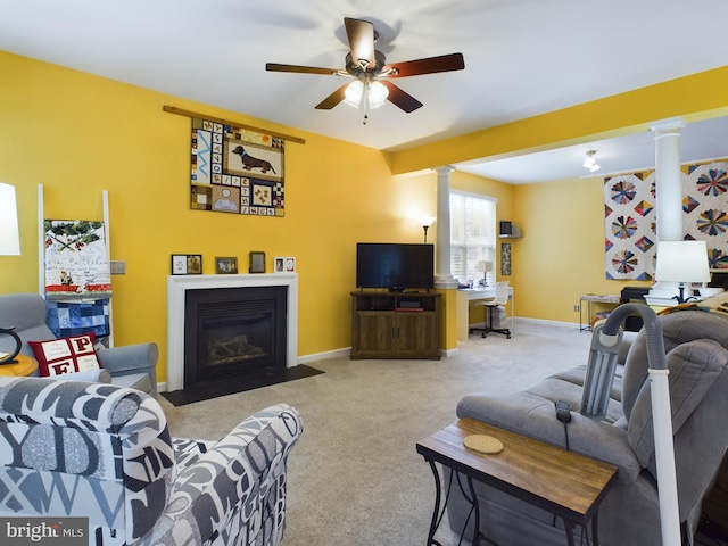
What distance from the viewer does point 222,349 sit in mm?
3902

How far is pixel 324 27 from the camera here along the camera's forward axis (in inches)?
96.0

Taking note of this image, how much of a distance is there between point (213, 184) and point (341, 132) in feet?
5.39

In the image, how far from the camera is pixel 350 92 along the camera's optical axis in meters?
2.62

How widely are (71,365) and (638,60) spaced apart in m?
4.48

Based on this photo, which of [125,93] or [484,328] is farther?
[484,328]

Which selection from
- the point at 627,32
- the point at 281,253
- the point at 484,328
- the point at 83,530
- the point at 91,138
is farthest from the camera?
the point at 484,328

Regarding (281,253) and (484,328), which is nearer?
(281,253)

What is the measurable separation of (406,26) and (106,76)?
8.30 feet

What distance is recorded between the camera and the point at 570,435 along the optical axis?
1354mm

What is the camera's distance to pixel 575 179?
6.96 metres

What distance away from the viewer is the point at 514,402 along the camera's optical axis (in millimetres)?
1584

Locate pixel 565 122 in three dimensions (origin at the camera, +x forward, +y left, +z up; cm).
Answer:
(358, -194, 145)

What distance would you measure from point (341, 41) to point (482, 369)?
11.6 ft

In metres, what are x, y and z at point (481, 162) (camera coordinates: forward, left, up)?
(4.50, -1.42, 1.34)

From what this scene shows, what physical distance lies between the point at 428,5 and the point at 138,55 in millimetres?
2141

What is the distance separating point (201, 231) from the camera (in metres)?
3.70

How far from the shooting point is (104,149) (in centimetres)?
315

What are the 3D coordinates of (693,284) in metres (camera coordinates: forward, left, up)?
(4.53, -3.99, -0.14)

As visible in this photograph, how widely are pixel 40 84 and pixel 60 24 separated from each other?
2.31 ft

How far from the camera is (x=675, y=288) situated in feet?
10.8

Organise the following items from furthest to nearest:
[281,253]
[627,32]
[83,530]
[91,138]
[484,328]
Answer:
[484,328], [281,253], [91,138], [627,32], [83,530]
